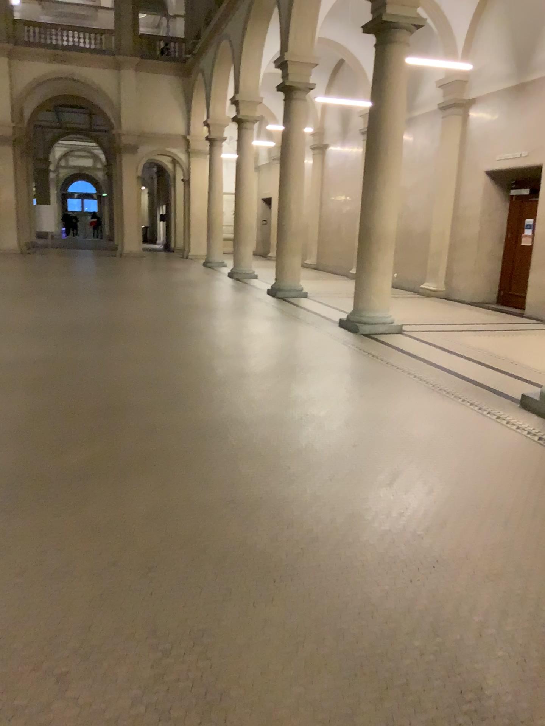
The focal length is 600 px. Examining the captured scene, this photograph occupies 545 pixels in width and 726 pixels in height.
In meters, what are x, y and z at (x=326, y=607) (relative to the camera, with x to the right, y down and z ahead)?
(0.22, 1.01, 2.42)

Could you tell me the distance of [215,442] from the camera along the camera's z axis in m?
4.20

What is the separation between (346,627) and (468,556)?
2.80 feet

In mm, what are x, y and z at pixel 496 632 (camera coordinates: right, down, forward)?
(866, 1066, 2316)

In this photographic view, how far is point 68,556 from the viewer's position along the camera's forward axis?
2.71 meters

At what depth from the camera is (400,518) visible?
3186mm

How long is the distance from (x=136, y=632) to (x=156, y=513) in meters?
0.94

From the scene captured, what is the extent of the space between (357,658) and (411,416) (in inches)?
116

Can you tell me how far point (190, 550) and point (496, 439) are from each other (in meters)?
2.66

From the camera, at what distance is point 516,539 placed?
9.97ft

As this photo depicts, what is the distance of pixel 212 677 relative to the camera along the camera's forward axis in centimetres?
202

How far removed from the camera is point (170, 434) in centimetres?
431

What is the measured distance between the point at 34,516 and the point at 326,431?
2.19 metres

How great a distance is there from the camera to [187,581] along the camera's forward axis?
2.56m

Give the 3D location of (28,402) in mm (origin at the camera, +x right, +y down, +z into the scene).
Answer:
(-1925, 378, 4777)

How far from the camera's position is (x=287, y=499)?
3.38 metres

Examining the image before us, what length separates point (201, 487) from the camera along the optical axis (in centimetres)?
348

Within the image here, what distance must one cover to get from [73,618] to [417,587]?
55.4 inches
